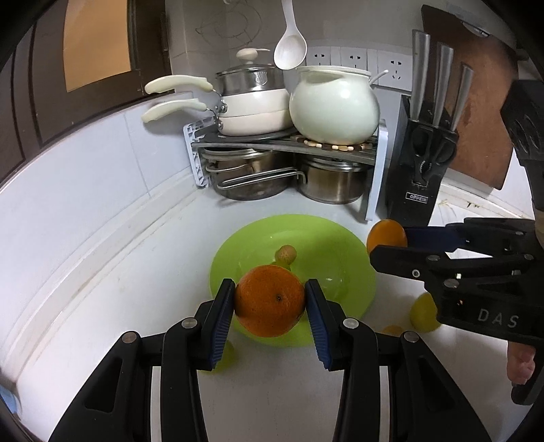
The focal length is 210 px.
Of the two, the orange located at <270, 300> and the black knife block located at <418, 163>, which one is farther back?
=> The black knife block
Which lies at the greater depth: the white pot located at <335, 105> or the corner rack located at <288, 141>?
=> The corner rack
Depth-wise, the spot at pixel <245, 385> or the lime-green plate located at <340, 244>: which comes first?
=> The spot at pixel <245, 385>
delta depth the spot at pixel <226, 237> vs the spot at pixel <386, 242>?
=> 8.6 in
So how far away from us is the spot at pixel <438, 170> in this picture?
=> 9.2 in
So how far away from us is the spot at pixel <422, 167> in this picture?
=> 9.9 in
